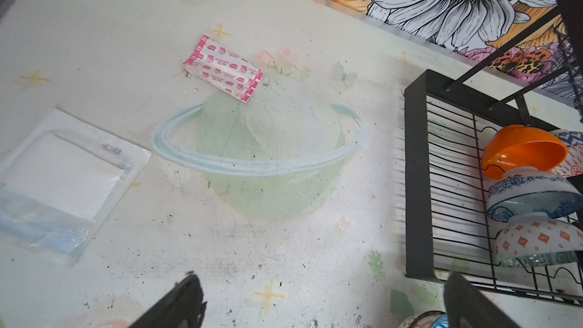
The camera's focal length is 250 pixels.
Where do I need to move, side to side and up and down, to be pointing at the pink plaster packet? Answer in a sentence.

5.6 in left and 1.3 in up should do it.

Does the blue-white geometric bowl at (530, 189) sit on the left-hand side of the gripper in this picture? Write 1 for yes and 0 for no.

0

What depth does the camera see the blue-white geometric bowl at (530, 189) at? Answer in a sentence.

It's roughly 13.4 in from the lens.

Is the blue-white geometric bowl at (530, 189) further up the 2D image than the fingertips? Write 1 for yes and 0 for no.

1.

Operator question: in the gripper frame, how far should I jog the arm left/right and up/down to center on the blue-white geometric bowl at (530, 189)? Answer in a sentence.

To center the blue-white geometric bowl at (530, 189) on the tool axis, the gripper moves 11.3 in right and 4.4 in down.

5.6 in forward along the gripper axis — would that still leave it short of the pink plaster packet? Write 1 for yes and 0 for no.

1

